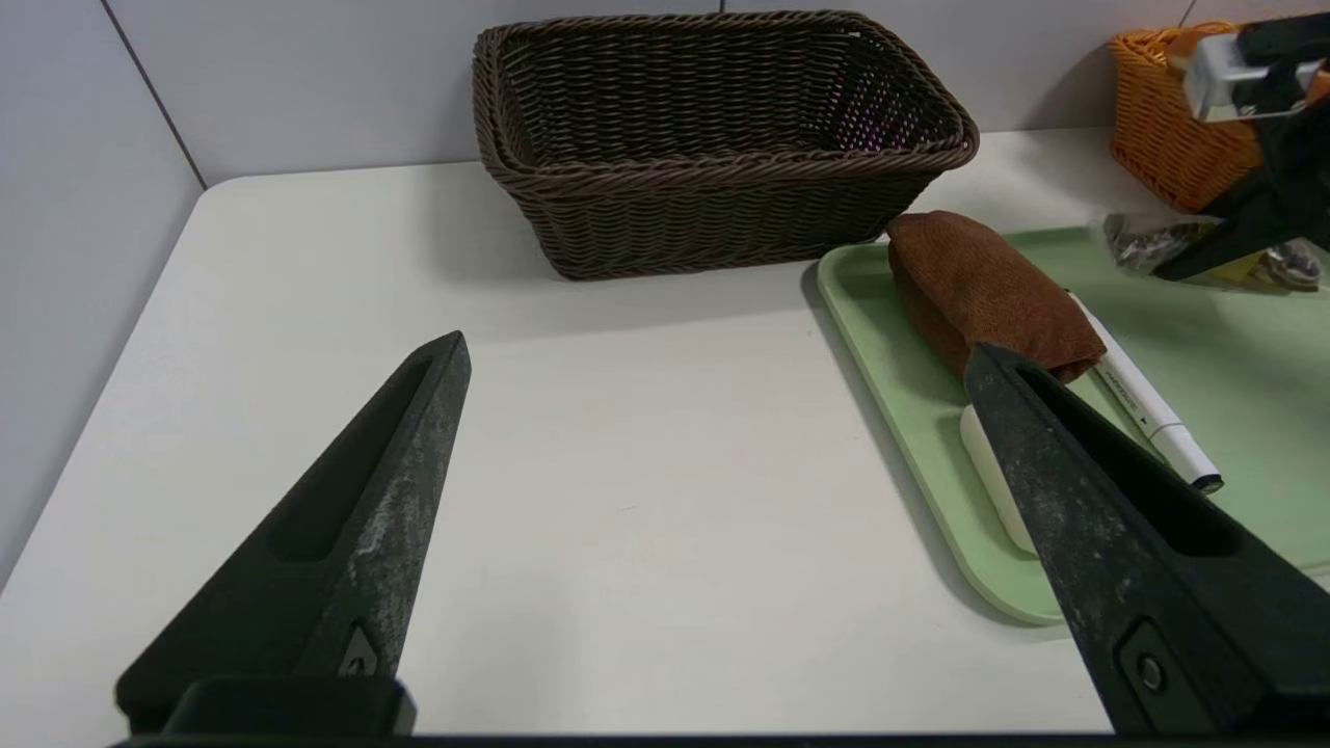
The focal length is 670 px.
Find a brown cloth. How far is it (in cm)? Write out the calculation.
Location: (981, 297)
Edges: (935, 351), (1026, 259)
Size in pixels = √((1026 − 935)² + (351 − 259)²) = 129 px
Actual size ≈ 6.8 cm
Distance = focal length × actual size ÷ size in pixels = 670 × 6.8 ÷ 129 = 35.3 cm
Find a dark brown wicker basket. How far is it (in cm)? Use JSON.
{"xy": [709, 141], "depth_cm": 54.5}
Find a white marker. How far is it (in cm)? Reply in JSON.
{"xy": [1156, 419], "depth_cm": 36.2}
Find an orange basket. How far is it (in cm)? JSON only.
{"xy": [1189, 157], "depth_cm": 50.4}
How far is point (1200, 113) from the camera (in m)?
0.334
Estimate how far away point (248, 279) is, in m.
0.441
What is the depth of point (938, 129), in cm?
42.3
